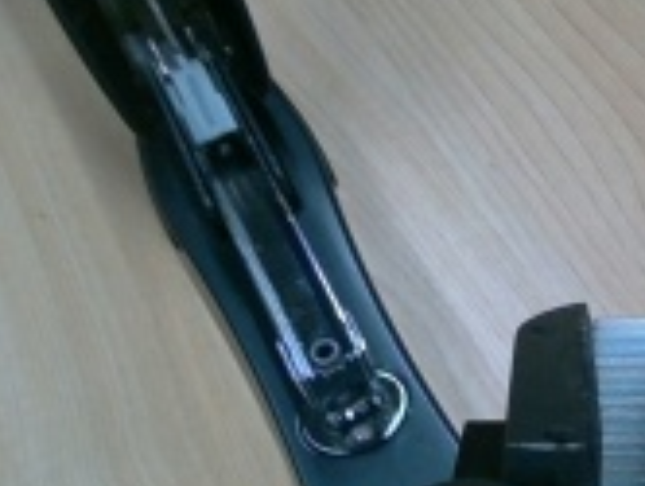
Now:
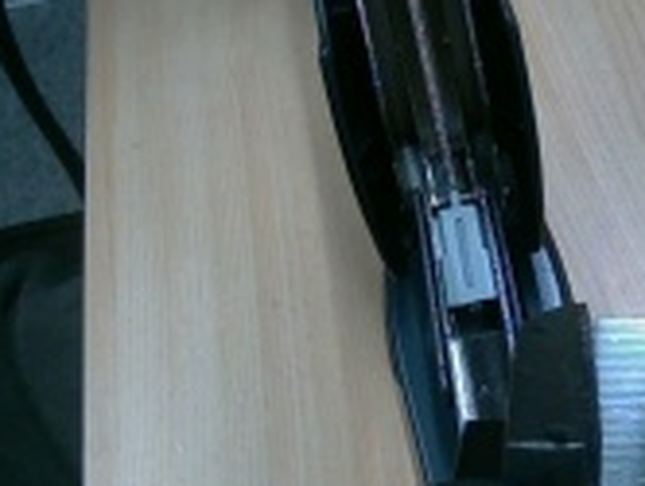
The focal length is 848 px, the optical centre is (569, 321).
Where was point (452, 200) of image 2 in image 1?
[180, 63]
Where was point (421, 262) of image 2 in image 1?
[166, 123]
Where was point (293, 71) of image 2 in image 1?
[6, 21]
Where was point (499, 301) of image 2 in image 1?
[244, 138]
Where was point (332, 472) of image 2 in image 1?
[134, 335]
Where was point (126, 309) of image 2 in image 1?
out of view
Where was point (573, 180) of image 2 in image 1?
[299, 55]
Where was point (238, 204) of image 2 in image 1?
out of view
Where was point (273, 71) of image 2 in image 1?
out of view
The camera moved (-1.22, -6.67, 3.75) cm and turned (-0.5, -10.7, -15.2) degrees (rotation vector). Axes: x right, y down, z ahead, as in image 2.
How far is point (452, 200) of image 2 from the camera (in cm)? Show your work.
Same point in image 1: (180, 63)
Lens distortion: small
With the camera's turn undone = (180, 63) rotated by (0.5, 10.7, 15.2) degrees = (432, 2)
Shift in y = 2 - 200 = -198 px
Pixels from centre = 2 - 321 = -319 px
Depth = (focal length * move down - pixels from centre * move ahead) / shift = (848 * (-6.67) - (-319) * 3.75) / (-198) = (-5656.16 - (-1196.25)) / (-198) = -4459.91 / (-198) = 22.5 cm
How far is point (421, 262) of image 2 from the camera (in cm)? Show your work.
Same point in image 1: (166, 123)
Lens distortion: small
With the camera's turn undone = (166, 123) rotated by (0.5, 10.7, 15.2) degrees = (405, 55)
Shift in y = 55 - 262 = -207 px
Pixels from centre = 55 - 321 = -266 px
Depth = (focal length * move down - pixels from centre * move ahead) / shift = (848 * (-6.67) - (-266) * 3.75) / (-207) = (-5656.16 - (-997.5)) / (-207) = -4658.66 / (-207) = 22.5 cm
